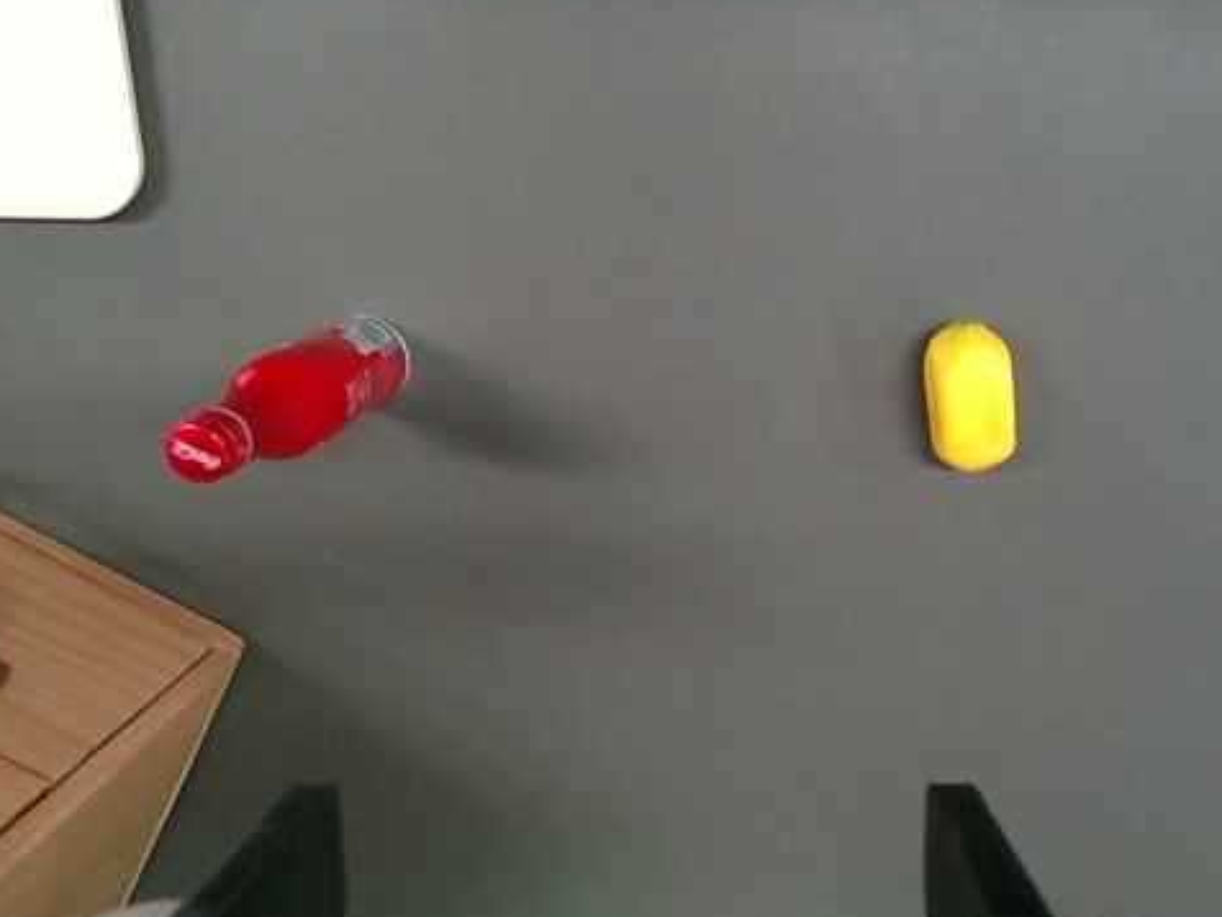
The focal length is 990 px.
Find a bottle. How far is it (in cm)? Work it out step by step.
Location: (309, 386)
Edges: (267, 355), (306, 450)
Apparent size = √((306 − 267)² + (450 − 355)²) = 103 px
Real size ≈ 4.9 cm
Distance = focal length × real size / apparent size = 990 × 4.9 / 103 = 47.1 cm
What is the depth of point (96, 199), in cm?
55.1
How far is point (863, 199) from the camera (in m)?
0.531
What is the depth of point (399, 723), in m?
0.647
